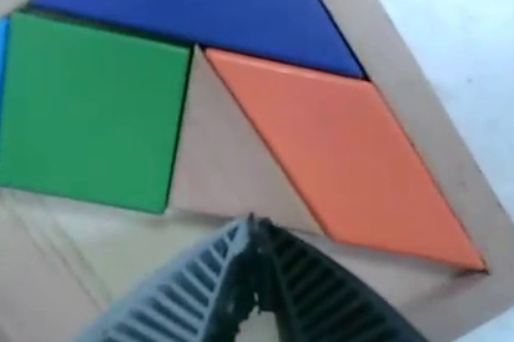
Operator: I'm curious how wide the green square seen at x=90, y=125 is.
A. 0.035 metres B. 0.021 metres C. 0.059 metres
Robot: A
